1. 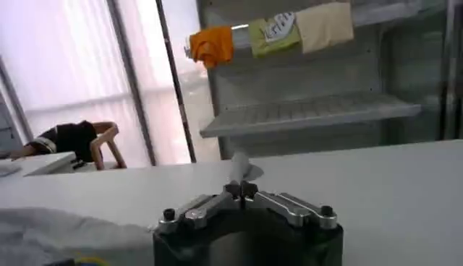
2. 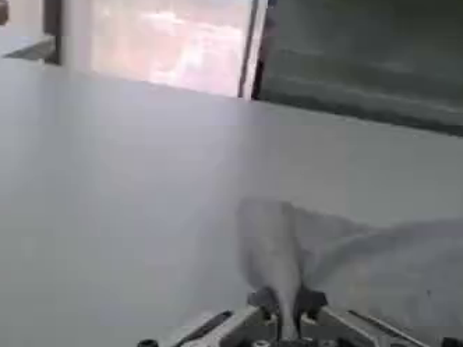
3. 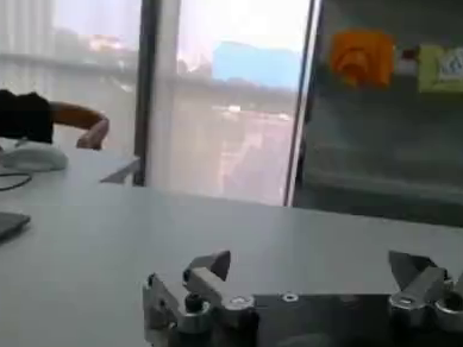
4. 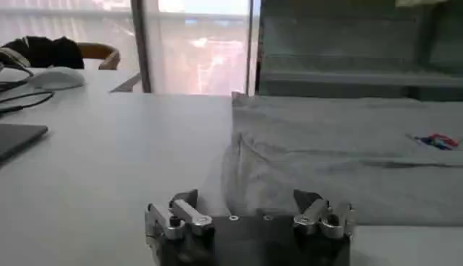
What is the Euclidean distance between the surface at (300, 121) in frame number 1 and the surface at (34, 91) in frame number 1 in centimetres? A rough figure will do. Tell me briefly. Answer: Best guess: 230 cm.
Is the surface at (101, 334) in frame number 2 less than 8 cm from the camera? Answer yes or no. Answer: no
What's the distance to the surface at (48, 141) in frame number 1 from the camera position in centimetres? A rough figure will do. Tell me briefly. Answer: It's roughly 163 cm from the lens.
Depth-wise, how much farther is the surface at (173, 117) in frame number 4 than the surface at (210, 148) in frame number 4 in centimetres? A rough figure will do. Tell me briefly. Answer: Something like 9 cm.
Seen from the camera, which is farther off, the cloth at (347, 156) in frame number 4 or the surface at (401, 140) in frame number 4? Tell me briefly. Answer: The surface at (401, 140) in frame number 4 is further away.
